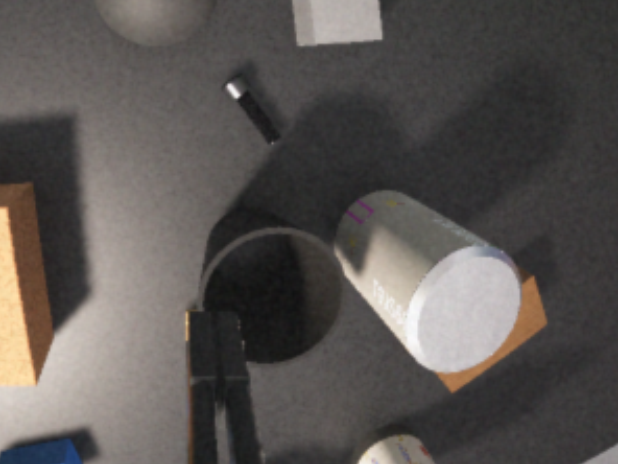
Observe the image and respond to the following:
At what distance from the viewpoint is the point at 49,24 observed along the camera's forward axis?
10.84 inches

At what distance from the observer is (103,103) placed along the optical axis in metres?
0.298

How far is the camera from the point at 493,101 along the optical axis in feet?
1.193

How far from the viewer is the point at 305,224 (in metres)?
0.352

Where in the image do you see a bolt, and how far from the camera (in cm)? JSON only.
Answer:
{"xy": [251, 107], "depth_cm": 31.1}

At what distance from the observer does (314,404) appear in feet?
1.299

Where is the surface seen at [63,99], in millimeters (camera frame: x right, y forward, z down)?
(-140, 290, -78)

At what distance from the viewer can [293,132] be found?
333mm

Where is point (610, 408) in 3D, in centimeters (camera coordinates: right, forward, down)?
(32.1, 50.0, 17.7)

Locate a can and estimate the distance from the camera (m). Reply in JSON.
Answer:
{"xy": [429, 279], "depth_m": 0.246}

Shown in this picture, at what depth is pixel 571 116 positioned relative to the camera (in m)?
0.385

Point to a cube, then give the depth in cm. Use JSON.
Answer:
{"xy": [337, 7], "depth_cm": 28.0}

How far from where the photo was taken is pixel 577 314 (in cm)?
44.3

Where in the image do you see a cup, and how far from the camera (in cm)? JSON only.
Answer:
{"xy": [272, 285], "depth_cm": 34.4}
